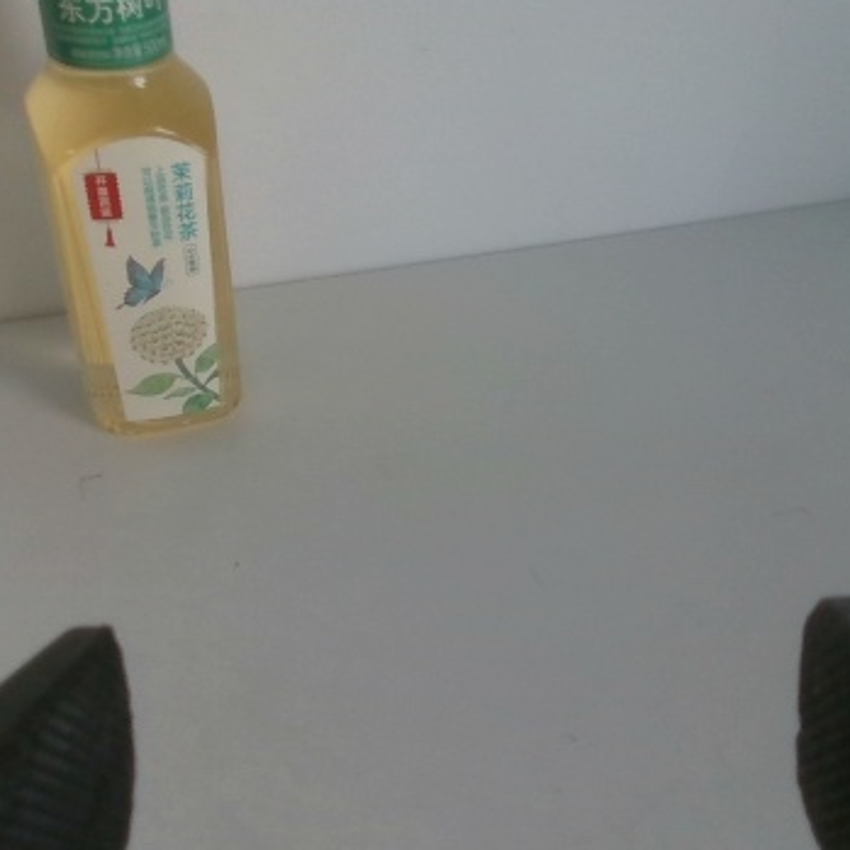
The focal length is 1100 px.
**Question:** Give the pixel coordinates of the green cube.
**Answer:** no green cube in this image

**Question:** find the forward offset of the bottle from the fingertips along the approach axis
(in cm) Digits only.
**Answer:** 28

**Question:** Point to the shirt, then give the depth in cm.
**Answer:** no shirt in this image

